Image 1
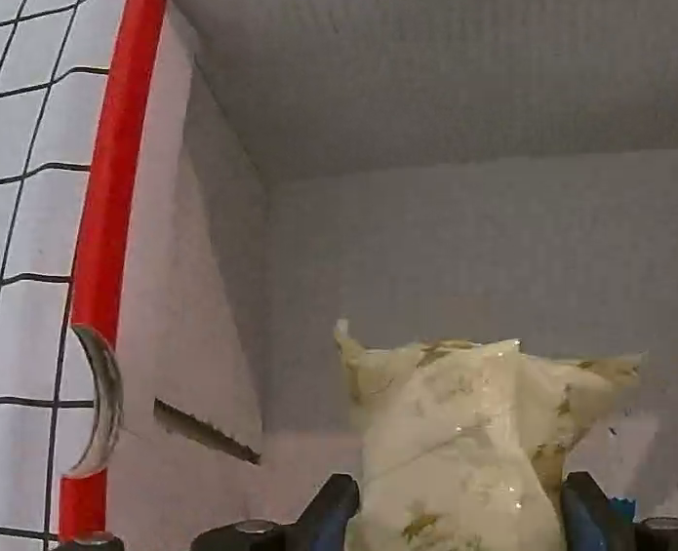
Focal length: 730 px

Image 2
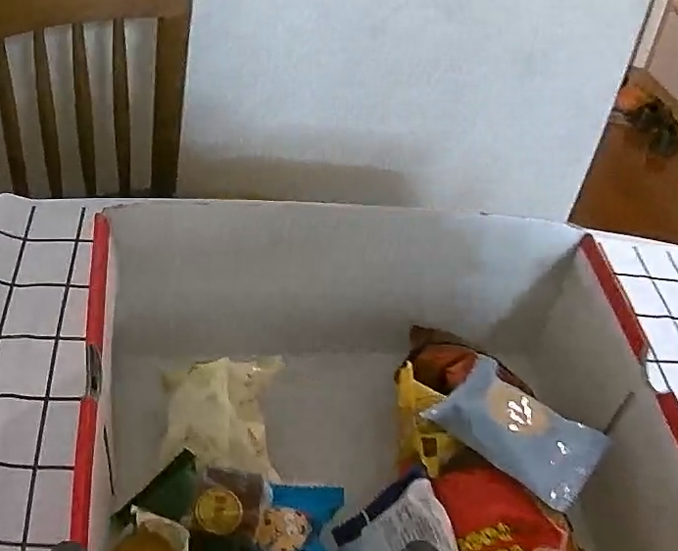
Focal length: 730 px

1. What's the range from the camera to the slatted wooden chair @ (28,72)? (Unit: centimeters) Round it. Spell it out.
Ninety-one centimetres
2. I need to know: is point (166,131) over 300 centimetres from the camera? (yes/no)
No
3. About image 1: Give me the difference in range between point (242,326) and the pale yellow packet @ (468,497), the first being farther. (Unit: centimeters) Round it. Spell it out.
Nine centimetres
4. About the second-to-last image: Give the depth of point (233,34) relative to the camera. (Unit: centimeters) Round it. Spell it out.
Nineteen centimetres
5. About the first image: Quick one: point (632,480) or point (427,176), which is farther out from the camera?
Point (427,176)
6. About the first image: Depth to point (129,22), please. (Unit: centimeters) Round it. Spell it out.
Sixteen centimetres
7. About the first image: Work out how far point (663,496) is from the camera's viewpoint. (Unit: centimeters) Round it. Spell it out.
Nineteen centimetres
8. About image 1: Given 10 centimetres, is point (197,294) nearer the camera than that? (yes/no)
No
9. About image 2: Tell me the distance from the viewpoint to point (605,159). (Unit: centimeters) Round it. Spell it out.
Two hundred forty-seven centimetres
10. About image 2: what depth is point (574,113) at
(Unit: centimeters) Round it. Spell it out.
One hundred thirty-five centimetres
